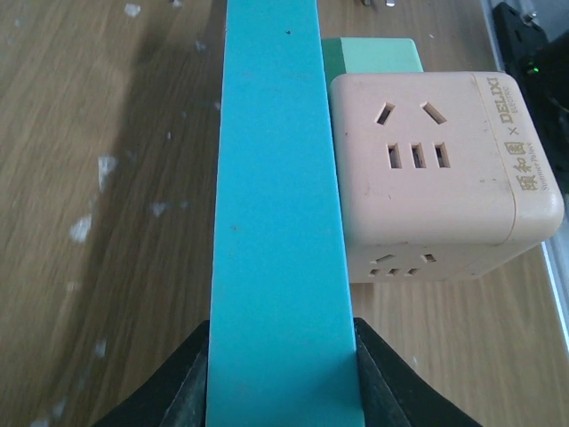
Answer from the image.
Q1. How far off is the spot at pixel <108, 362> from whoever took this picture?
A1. 10 centimeters

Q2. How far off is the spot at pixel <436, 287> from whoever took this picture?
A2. 18 centimeters

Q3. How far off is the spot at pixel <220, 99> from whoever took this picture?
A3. 16 centimeters

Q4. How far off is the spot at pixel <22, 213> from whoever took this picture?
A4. 11 centimeters

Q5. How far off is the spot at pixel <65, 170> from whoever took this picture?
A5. 12 centimeters

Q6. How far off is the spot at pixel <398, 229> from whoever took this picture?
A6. 9 centimeters

